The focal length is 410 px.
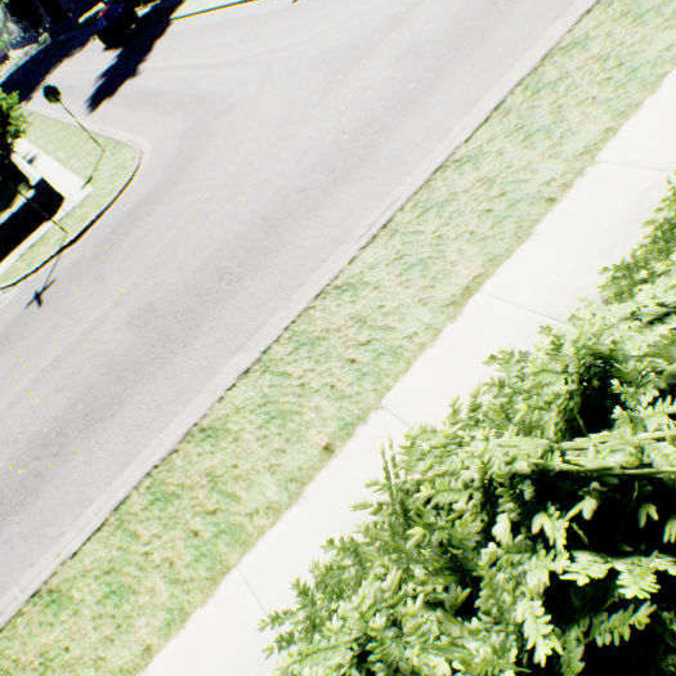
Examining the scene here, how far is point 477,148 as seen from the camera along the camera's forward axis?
6.36m

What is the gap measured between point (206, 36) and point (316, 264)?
17.9 m

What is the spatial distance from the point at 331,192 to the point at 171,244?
3.79 meters

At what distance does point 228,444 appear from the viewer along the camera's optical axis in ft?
16.5

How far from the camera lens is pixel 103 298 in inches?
347

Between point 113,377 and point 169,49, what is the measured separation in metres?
20.5

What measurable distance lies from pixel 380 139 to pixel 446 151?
1.67 m

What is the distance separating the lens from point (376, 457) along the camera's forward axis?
4.19 meters

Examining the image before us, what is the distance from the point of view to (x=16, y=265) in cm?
1207

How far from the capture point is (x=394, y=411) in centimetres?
441

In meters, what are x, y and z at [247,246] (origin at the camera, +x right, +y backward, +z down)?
(-1.68, -7.61, -1.67)

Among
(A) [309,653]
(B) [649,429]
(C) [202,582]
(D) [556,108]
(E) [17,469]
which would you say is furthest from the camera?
(E) [17,469]

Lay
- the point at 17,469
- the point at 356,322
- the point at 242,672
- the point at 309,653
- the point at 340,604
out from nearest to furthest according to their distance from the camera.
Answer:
the point at 309,653 < the point at 340,604 < the point at 242,672 < the point at 356,322 < the point at 17,469

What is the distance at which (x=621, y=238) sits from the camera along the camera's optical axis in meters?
4.54

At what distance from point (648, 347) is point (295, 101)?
1019 cm

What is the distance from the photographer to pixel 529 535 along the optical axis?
2459 millimetres

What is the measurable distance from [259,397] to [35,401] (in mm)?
5342

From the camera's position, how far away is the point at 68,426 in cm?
674

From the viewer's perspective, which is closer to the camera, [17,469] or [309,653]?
[309,653]

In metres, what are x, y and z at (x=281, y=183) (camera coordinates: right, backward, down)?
(-1.16, -8.41, -3.09)

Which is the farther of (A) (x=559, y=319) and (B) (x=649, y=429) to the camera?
(A) (x=559, y=319)

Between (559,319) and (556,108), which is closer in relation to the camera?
(559,319)

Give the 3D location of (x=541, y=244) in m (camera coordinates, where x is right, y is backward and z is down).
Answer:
(2.33, -4.91, -1.07)
